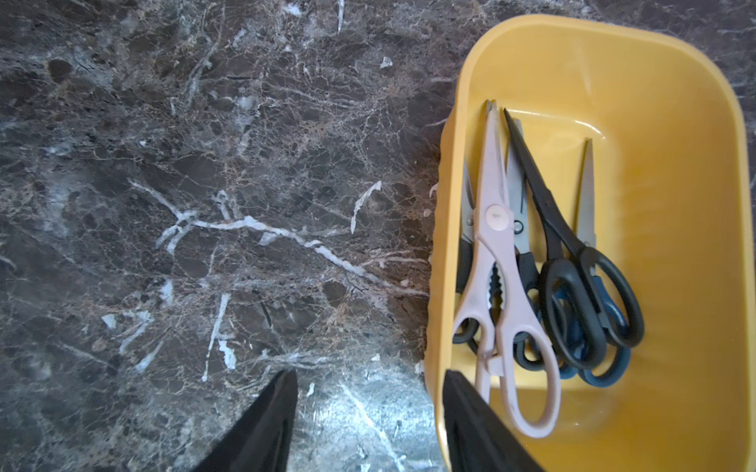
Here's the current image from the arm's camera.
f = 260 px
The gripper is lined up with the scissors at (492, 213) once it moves 8.0 centimeters to the right and 2.1 centimeters up.
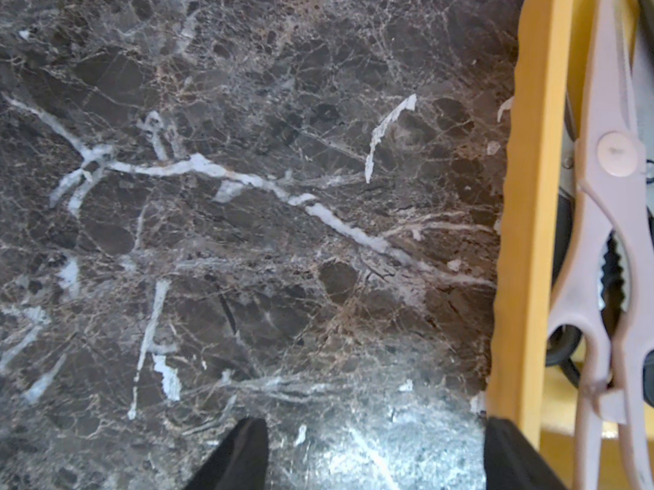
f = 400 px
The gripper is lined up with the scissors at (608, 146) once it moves 8.9 centimeters to the right and 4.0 centimeters up.
